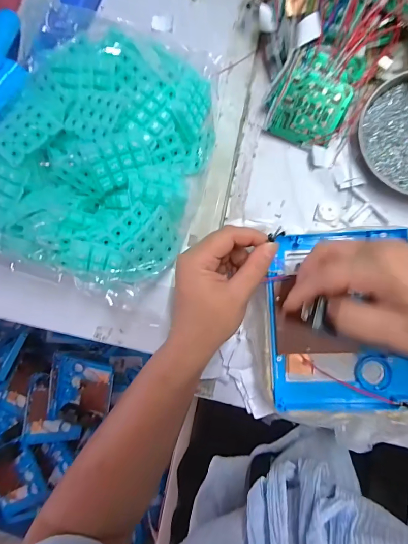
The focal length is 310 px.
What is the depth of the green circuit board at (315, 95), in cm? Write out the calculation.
Endpoints: (329, 48), (285, 141)
Physical size ~ 11.2 cm
Size in pixels = sqrt((329 - 285)**2 + (141 - 48)**2) = 103 px
Depth = focal length * physical size / size in pixels = 310 * 11.2 / 103 = 33.7 cm
